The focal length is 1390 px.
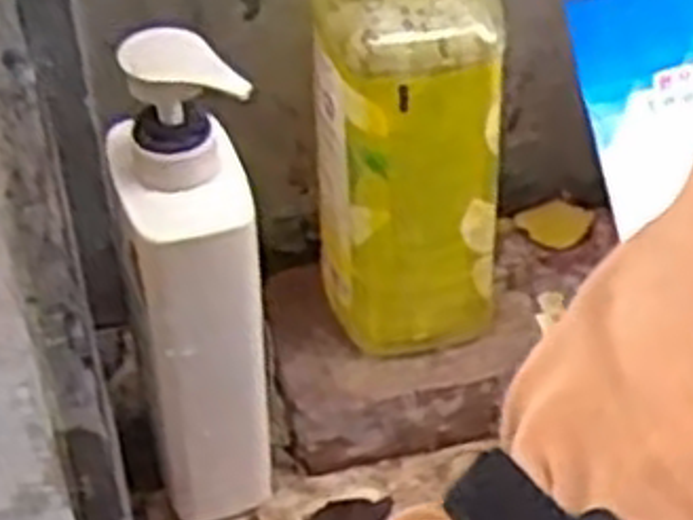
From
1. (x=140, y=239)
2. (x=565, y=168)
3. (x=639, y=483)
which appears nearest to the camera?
(x=639, y=483)

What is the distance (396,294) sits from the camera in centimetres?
68.6

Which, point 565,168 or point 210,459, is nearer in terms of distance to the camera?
point 210,459

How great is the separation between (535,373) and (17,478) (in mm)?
297

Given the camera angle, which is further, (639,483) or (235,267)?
(235,267)

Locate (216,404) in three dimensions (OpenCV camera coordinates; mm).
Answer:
(-59, 66, 654)

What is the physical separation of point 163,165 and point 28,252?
0.104 metres

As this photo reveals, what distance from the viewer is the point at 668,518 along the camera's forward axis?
0.299 metres

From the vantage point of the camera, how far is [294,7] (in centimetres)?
71.2

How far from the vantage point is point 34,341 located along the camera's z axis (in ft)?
1.700

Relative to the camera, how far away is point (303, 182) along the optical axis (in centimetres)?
78.8

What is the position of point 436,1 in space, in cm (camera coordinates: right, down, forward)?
(4.0, -11.4, 61.2)

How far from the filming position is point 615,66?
0.667m

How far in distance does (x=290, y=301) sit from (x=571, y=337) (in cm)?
42.6

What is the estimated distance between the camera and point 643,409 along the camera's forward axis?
0.302m

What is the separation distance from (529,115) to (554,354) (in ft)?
1.557

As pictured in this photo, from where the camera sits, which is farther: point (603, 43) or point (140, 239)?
point (603, 43)

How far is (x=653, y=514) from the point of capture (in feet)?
0.984

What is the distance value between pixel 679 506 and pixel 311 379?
0.423m

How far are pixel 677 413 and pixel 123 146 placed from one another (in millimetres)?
359

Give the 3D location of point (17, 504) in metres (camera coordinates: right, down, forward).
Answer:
(-0.129, 0.097, 0.577)

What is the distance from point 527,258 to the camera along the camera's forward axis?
2.545 ft

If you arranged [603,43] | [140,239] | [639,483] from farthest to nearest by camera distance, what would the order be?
[603,43] > [140,239] > [639,483]
